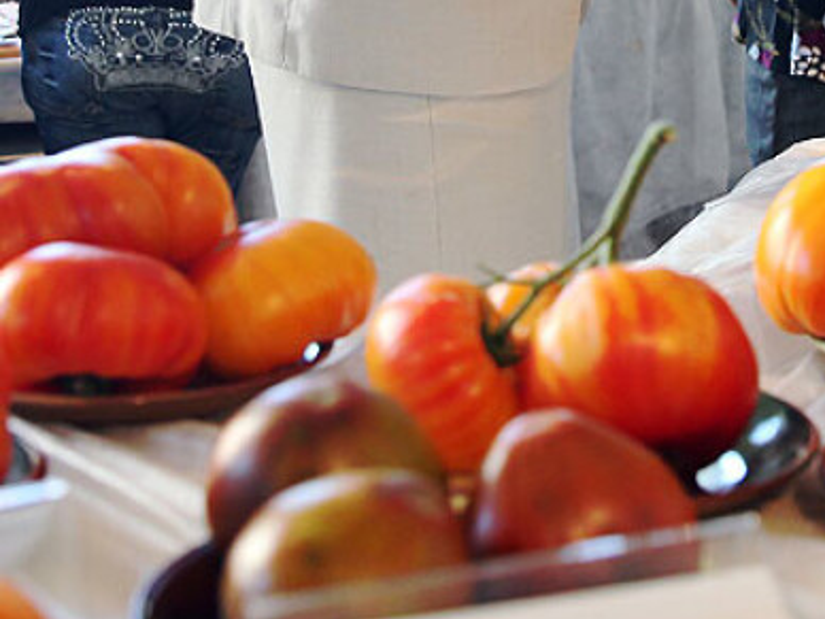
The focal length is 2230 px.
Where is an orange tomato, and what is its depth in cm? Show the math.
Pixel: (443, 364)
Edges: (405, 281), (481, 462)
Size in the image = sqrt((481 - 405)^2 + (462 - 281)^2) = 196 px
True size: about 7.6 cm
Distance = focal length * true size / size in the image = 2230 * 7.6 / 196 = 86.5 cm
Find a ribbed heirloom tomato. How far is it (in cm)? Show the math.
Pixel: (647, 360)
Edges: (541, 318), (753, 403)
Size in the image = sqrt((753 - 541)^2 + (403 - 318)^2) = 228 px
True size: about 8.8 cm
Distance = focal length * true size / size in the image = 2230 * 8.8 / 228 = 86.1 cm
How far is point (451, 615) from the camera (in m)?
0.64
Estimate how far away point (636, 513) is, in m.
0.72
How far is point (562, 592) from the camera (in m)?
0.67
